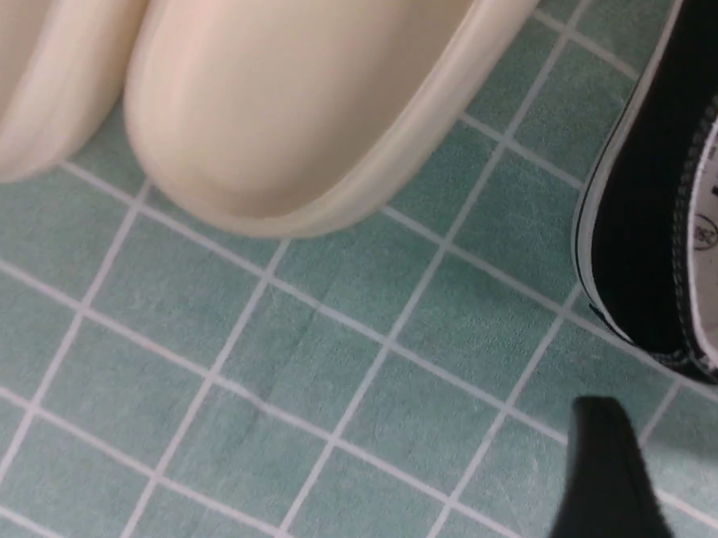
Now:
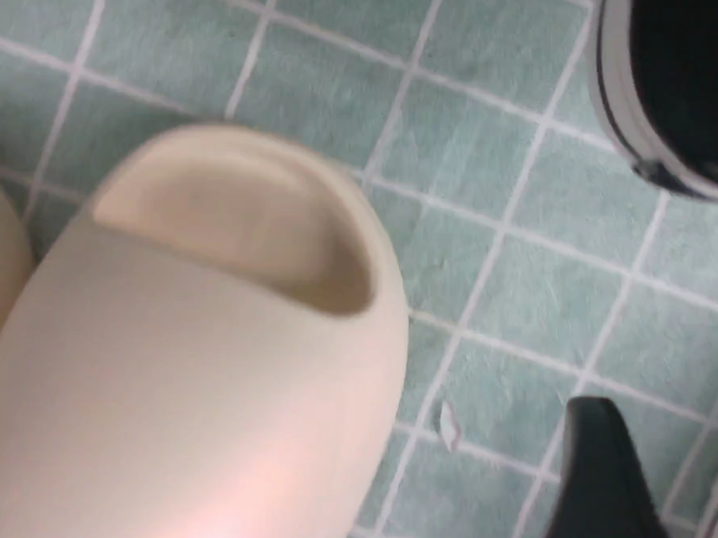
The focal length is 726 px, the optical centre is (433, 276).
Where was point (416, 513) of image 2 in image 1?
out of view
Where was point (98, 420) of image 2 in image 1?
out of view
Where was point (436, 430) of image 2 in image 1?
out of view
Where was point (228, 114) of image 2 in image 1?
out of view
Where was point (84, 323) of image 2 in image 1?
out of view
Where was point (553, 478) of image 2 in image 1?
out of view
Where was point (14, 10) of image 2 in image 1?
out of view
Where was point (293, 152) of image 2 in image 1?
out of view
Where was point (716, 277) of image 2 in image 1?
out of view
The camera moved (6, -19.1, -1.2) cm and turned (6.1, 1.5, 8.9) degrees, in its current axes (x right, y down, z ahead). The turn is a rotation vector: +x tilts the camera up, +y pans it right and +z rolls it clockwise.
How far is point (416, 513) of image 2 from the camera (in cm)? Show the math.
Same point in image 1: out of view, so can't triangulate
Depth ≈ 24.9 cm
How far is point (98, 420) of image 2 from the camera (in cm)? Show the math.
Same point in image 1: out of view, so can't triangulate
Depth ≈ 16.7 cm
